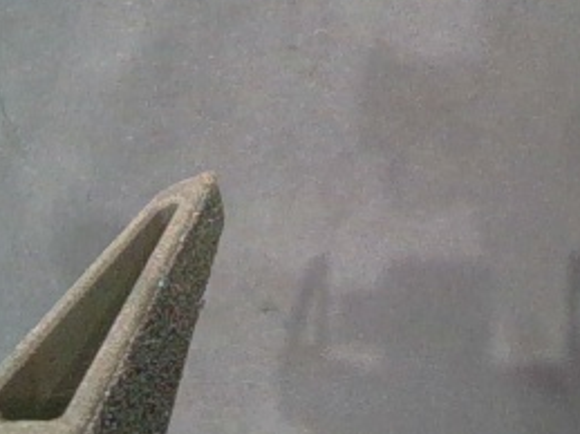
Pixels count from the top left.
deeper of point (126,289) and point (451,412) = point (451,412)
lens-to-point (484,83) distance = 0.283 m
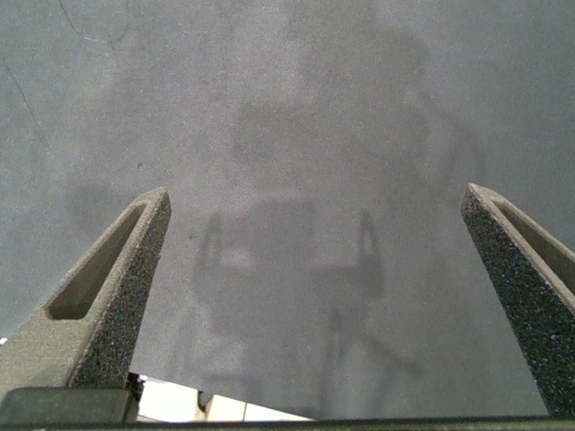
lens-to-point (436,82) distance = 0.267 m
